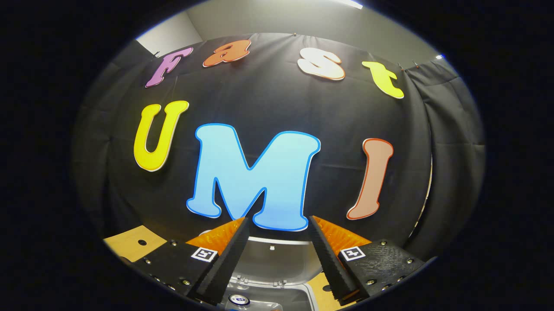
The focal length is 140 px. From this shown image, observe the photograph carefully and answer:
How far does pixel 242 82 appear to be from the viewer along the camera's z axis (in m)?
0.363

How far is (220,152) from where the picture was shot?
331 mm

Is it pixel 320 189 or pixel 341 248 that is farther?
pixel 320 189

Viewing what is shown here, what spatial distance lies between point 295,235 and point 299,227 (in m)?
0.052

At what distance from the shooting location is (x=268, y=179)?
0.323 meters

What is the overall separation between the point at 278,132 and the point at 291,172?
0.118 m

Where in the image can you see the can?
(239, 299)

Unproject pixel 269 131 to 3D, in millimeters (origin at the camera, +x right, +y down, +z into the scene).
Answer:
(-23, -82, 343)

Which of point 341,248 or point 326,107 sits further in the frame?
point 326,107

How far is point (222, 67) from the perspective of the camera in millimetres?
374

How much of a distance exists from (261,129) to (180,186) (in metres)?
0.320

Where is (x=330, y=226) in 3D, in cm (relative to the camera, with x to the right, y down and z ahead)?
(5.2, 7.6, 11.6)

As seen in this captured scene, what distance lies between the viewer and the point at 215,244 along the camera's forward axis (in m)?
0.080

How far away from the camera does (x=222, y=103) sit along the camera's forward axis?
35.6 cm

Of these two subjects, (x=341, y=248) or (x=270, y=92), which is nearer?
(x=341, y=248)

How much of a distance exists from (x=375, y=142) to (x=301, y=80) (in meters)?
0.315

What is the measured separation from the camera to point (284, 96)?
355mm

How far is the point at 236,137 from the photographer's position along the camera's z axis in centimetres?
33.8
